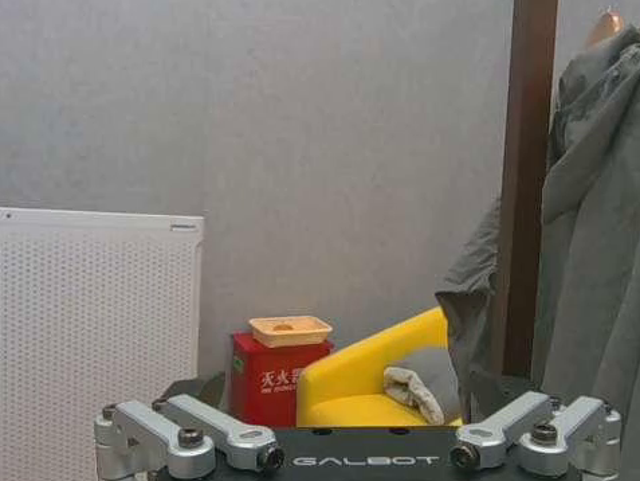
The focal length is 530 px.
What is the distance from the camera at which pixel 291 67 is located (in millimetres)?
2112

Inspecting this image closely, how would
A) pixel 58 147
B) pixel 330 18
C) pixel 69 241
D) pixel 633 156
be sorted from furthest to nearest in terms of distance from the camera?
pixel 330 18 → pixel 58 147 → pixel 69 241 → pixel 633 156

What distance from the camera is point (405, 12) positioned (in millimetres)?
2327

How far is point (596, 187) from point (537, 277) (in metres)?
0.13

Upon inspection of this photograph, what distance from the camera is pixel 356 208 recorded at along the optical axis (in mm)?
2296

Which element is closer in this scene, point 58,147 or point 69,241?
point 69,241

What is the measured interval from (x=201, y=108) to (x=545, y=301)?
5.291ft

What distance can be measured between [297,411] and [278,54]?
1374 millimetres

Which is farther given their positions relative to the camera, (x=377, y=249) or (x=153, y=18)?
(x=377, y=249)

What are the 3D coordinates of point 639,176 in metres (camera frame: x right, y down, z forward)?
(0.305, -0.061, 0.503)

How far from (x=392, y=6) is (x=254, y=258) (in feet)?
4.05

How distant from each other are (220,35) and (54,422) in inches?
55.93

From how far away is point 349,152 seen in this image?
2.26 meters

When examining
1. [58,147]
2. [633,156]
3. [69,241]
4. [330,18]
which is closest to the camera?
[633,156]

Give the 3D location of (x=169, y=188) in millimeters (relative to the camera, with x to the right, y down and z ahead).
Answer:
(-549, -189, 1938)

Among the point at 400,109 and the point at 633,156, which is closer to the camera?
the point at 633,156

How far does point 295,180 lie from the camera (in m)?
2.16

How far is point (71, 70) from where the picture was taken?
1.77m

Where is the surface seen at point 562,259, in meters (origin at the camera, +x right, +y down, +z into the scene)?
(0.281, 0.022, 0.608)

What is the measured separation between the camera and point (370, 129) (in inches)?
90.37

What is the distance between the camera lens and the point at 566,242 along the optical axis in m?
0.60

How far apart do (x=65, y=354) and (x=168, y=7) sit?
1230 millimetres

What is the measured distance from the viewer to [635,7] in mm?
2094
